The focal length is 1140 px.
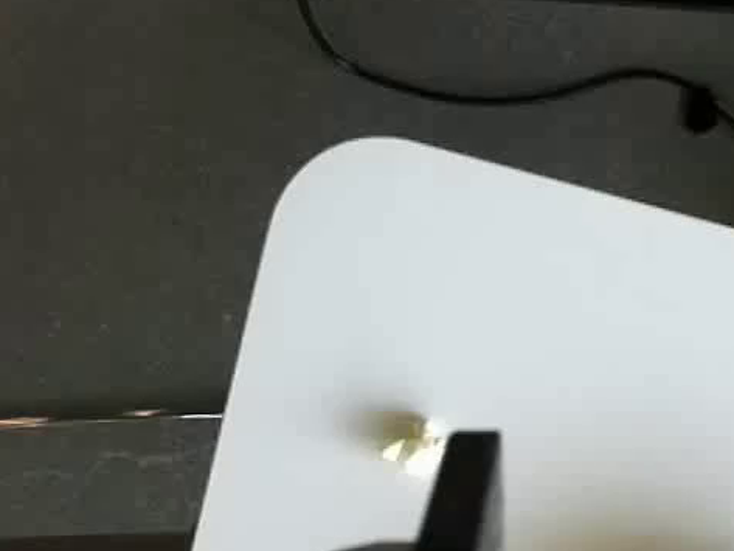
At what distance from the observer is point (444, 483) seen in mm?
139

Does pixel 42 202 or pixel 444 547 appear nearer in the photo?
pixel 444 547

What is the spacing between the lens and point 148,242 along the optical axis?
124.8 cm

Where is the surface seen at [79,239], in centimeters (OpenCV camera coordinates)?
(-28.8, -3.4, 126.0)

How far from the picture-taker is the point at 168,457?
125.8 centimetres

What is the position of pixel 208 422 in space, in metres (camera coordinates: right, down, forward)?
(-0.163, 0.157, 1.252)

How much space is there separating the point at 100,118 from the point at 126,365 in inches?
10.02

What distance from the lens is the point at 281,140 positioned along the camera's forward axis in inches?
48.06

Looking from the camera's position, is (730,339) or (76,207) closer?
(730,339)

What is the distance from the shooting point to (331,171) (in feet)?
1.475

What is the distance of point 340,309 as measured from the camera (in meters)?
0.451

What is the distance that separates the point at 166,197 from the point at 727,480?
89.4 centimetres

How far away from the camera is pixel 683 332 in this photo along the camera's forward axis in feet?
1.415

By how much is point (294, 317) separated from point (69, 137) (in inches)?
33.91

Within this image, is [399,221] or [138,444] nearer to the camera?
[399,221]

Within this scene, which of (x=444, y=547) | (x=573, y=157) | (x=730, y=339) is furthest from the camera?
(x=573, y=157)

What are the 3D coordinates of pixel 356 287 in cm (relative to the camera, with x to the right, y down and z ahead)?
(-0.3, 0.5, 44.9)

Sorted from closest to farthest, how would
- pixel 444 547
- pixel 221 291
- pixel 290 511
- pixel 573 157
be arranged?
pixel 444 547
pixel 290 511
pixel 573 157
pixel 221 291

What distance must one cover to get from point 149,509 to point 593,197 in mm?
930

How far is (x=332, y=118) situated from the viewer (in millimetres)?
1210

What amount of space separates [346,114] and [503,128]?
0.162m

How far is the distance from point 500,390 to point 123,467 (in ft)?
2.925

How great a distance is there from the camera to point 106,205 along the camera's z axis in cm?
125.3
